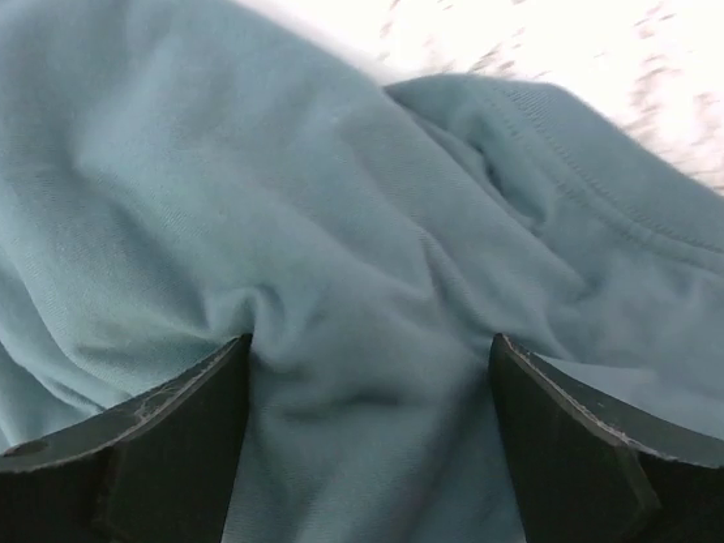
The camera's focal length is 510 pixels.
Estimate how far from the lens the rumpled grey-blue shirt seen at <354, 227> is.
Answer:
15.3 cm
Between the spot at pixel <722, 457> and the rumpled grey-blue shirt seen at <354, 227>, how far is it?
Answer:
10.9 cm
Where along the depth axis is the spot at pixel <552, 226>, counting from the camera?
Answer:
16.6 cm
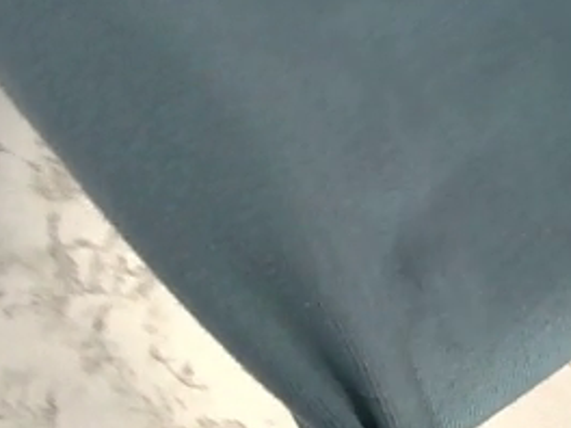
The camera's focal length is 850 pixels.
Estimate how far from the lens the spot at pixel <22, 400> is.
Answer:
23.4 cm
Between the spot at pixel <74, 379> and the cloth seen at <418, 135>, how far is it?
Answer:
11.5 cm
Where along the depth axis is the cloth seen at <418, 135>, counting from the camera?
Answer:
21.1 cm
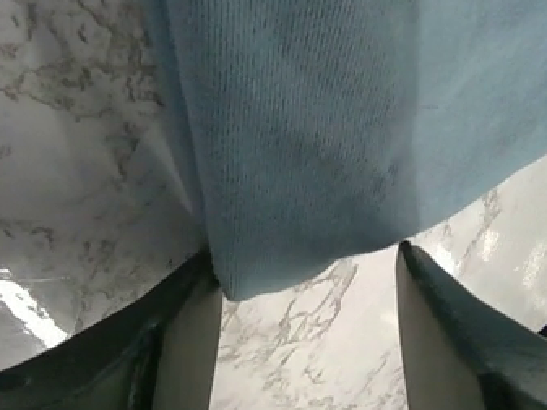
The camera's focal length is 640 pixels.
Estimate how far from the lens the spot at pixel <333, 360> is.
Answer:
24.3 cm
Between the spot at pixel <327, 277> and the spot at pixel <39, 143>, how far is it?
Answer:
11.1 cm
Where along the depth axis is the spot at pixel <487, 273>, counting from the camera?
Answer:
28.9 cm
